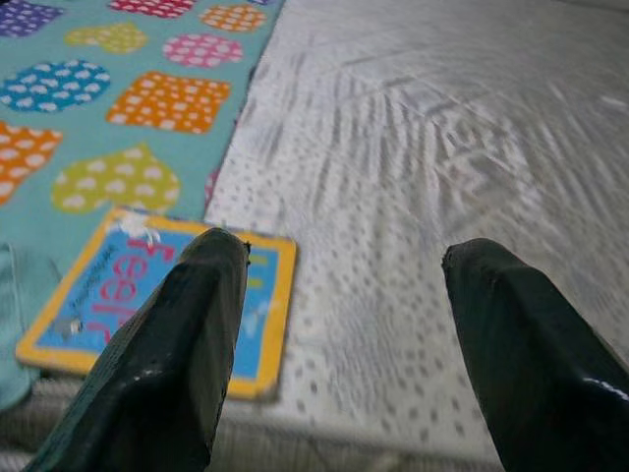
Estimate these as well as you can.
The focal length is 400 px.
Who is nearer to the camera, point [133, 33] or point [336, 145]?

point [336, 145]

If I'm looking through this camera, how far away is point [39, 316], in meters? Round it. Just the number.

0.30

What's the camera's distance to point [210, 29], in meters? Round it. Just the number.

0.73

How far back from the lens is point [333, 363], in meters? Round it. Just the number.

0.33

Depth check: is point [219, 84] in front of point [363, 173] from the camera's point of view? Reply YES or NO.

NO

In the actual world, point [219, 84] is how far from point [39, 316], in meters? Round it. Just the number.

0.42

